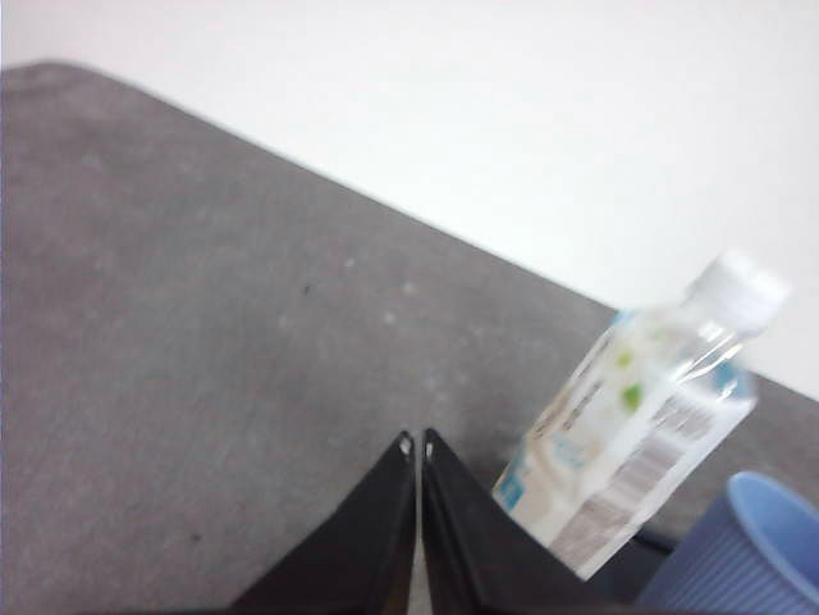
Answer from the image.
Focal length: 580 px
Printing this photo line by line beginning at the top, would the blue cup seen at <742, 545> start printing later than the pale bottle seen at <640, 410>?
Yes

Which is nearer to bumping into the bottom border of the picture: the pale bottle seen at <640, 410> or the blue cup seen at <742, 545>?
The blue cup

